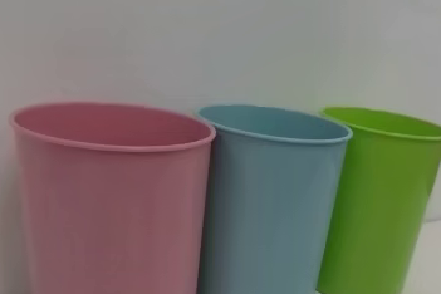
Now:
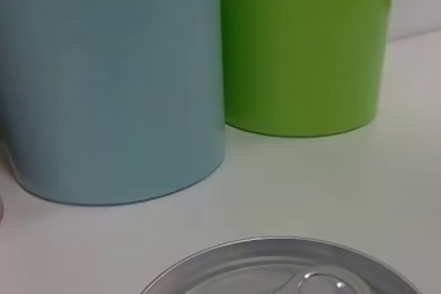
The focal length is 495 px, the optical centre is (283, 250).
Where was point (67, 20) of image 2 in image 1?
[263, 251]
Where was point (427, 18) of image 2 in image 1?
out of view
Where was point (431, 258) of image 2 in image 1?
out of view
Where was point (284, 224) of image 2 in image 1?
out of view
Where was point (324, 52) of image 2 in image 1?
[380, 260]
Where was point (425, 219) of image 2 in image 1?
out of view
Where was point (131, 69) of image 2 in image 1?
[285, 274]
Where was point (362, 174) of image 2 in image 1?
out of view
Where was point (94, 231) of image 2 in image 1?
out of view
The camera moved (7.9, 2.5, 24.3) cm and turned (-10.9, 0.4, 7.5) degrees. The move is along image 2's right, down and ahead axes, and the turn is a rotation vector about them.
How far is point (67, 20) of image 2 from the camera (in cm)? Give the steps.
In image 1: (263, 251)
Lens distortion: small
With the camera's turn undone = (263, 251) rotated by (10.9, -0.4, -7.5) degrees = (253, 159)
Parallax in x = 253 - 67 = 186 px
Pixels from centre = 253 - 283 = -30 px
Depth = (focal length * move right - pixels from centre * move ahead) / parallax = (495 * 7.9 - (-30) * 24.3) / 186 = (3910.5 - (-729)) / 186 = 4639.5 / 186 = 24.9 cm
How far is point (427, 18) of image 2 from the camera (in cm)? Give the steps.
In image 1: out of view, so can't triangulate
Depth ~ 67.3 cm
